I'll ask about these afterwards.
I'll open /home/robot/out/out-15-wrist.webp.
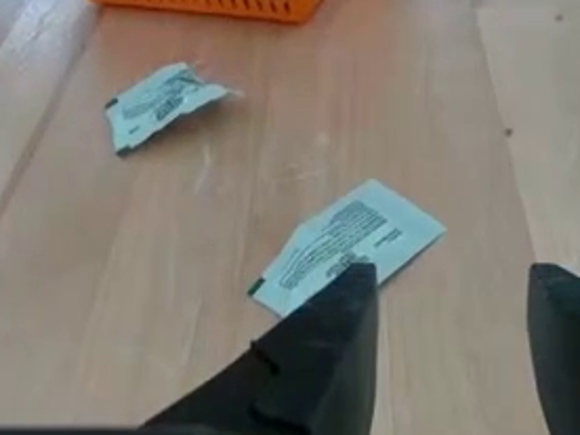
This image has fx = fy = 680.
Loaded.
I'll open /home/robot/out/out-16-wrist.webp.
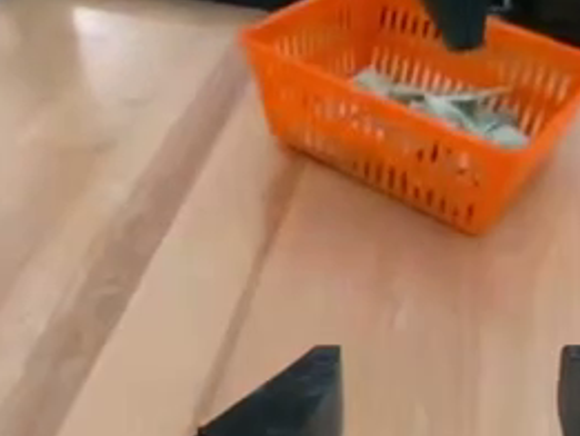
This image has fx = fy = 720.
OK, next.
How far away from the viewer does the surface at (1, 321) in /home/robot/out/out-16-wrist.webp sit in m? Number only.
0.284
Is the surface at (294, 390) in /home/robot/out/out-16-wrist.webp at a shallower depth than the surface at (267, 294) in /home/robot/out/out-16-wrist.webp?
yes
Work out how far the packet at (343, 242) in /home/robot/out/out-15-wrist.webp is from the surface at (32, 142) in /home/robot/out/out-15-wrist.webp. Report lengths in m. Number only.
0.147
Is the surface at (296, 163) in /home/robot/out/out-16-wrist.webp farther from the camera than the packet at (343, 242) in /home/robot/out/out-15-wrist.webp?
yes
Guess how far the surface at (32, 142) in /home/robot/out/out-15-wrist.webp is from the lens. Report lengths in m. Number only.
0.293
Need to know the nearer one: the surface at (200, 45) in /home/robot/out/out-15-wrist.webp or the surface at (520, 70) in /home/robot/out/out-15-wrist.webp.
surface at (520, 70) in /home/robot/out/out-15-wrist.webp
